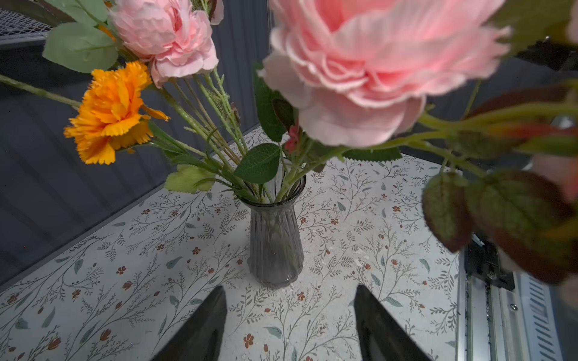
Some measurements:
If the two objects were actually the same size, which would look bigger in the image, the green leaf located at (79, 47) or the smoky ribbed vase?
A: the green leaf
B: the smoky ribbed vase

A

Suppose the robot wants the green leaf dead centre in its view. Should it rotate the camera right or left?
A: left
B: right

A

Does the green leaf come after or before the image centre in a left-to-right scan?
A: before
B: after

A

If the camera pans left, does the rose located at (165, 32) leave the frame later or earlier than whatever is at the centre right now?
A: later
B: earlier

A

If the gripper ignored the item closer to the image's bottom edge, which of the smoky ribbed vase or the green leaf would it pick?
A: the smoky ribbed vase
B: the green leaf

B

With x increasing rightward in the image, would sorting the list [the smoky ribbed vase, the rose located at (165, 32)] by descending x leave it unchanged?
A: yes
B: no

A

